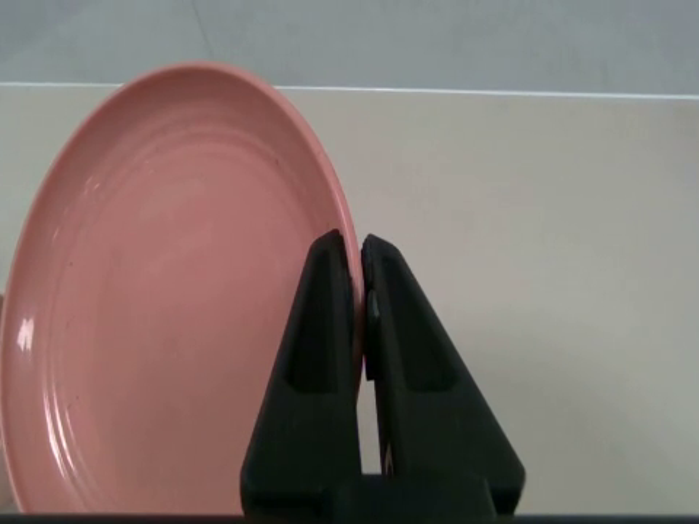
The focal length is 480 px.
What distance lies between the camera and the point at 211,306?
0.156 m

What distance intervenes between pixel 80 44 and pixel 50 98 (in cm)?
10.6

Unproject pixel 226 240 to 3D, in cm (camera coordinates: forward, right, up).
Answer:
(15.5, -4.1, 0.7)

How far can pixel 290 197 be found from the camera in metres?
0.139

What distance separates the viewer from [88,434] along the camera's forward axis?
174mm

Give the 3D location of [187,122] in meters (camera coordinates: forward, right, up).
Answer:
(0.160, -0.056, 0.048)

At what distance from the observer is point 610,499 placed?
0.837ft

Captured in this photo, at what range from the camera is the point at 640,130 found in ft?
1.455

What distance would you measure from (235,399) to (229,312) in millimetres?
27

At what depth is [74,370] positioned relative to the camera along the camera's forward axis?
181 mm

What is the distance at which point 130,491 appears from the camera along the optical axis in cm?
15.9

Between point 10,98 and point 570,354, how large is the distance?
91.4 cm

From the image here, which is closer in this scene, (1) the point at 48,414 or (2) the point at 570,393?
(1) the point at 48,414

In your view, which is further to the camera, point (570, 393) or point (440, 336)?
point (570, 393)

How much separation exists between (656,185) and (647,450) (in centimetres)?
22.4

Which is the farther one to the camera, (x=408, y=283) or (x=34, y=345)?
(x=34, y=345)

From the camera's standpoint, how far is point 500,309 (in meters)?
0.341
